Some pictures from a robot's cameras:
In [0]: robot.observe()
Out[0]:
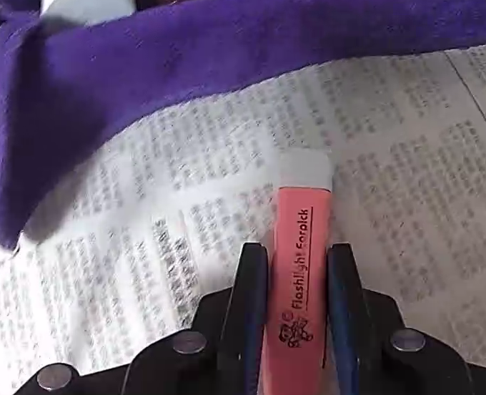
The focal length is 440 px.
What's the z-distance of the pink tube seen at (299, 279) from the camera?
~0.115 m

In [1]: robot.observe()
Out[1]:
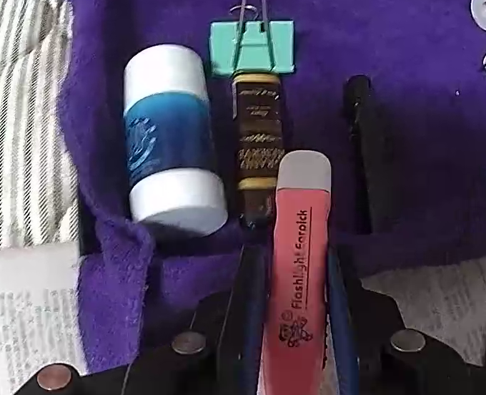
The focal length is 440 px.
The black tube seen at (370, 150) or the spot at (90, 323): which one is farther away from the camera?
the black tube seen at (370, 150)

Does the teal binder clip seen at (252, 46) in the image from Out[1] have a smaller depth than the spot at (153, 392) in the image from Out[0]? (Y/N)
N

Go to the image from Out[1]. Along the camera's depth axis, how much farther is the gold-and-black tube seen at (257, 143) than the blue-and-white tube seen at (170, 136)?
~0.028 m

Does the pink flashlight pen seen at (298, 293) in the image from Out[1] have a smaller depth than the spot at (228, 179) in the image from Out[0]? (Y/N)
Y

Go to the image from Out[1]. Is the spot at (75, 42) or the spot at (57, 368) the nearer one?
the spot at (57, 368)

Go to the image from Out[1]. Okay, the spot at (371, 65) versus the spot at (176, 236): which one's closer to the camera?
the spot at (176, 236)

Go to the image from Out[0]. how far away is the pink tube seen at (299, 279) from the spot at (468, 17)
~0.112 m

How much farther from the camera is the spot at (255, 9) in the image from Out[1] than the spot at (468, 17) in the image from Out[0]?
0.098 m

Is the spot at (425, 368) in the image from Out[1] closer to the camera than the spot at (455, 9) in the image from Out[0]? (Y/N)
Y

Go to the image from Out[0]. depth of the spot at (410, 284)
~0.123 m

